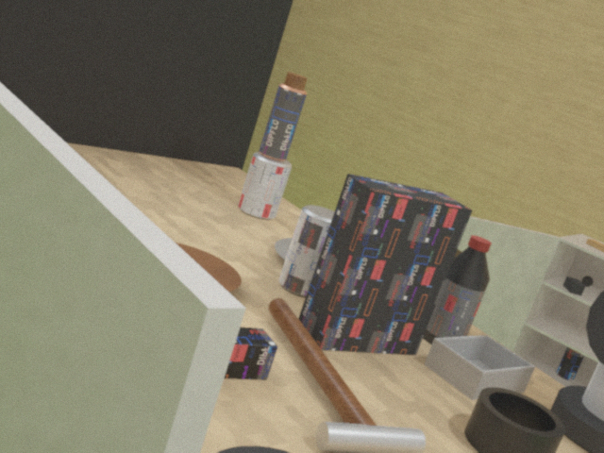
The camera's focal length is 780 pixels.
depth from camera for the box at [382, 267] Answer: Estimated at 95.3 cm.
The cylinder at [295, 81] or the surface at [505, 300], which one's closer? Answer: It's the cylinder at [295, 81].
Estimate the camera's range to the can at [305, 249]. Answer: Maybe 109.2 cm.
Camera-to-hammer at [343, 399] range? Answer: Somewhere near 80.7 cm.
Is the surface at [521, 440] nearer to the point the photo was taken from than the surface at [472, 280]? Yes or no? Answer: yes
